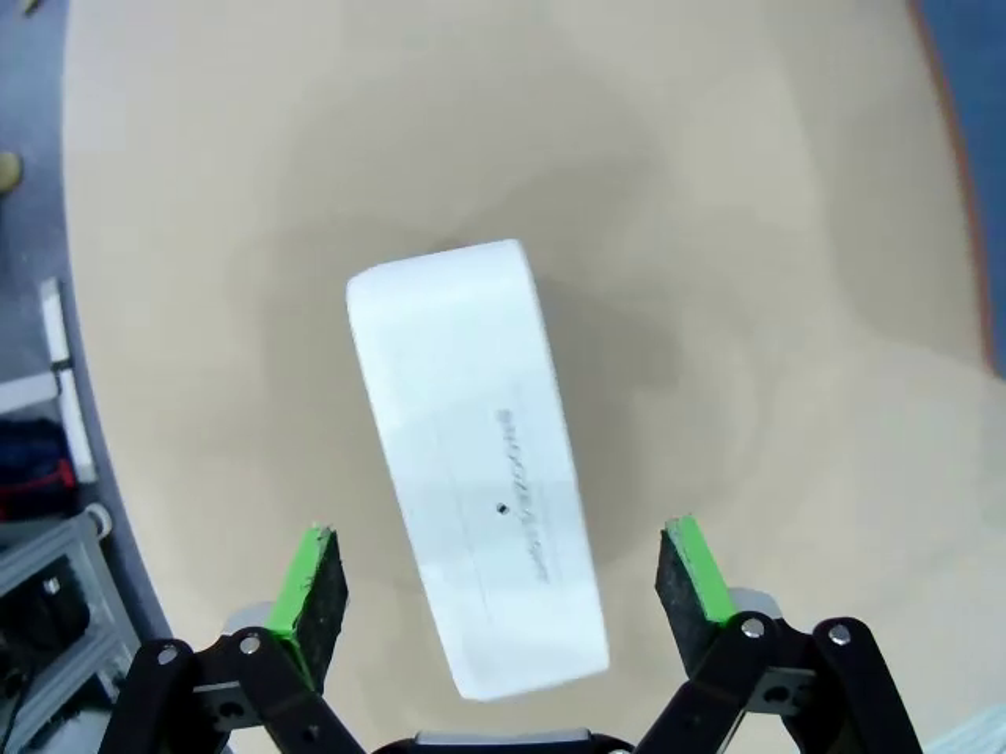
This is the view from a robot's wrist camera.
**Question:** Determine the physical width of the digital clock seen at (475, 465). (in centimetres)
**Answer:** 4.6 cm

**Question:** Give me the range from the camera to the digital clock seen at (475, 465). (in centimetres)
**Answer:** 14.2 cm

